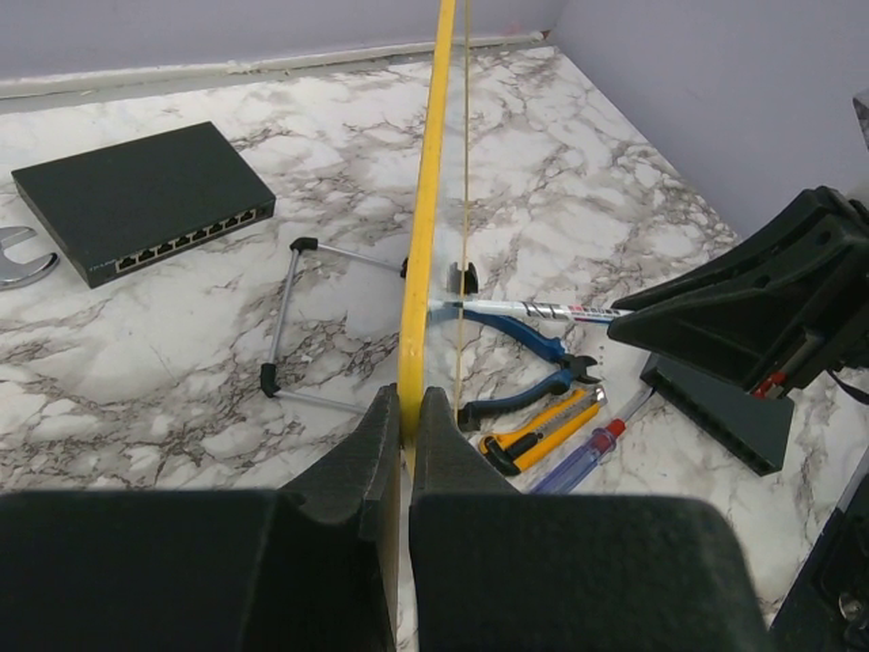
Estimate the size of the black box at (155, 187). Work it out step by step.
True size: about 15.9 cm
Endpoints: (49, 230), (238, 154)
Size in pixels = sqrt((238 - 49)^2 + (230 - 154)^2) = 204 px
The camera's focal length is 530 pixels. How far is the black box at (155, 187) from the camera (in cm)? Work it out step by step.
Distance = focal length * true size / size in pixels = 530 * 15.9 / 204 = 41.3 cm
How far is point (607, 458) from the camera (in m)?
0.474
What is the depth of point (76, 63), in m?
0.474
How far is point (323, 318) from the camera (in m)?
0.439
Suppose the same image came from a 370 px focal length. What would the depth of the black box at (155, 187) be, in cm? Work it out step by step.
Distance = focal length * true size / size in pixels = 370 * 15.9 / 204 = 28.8 cm
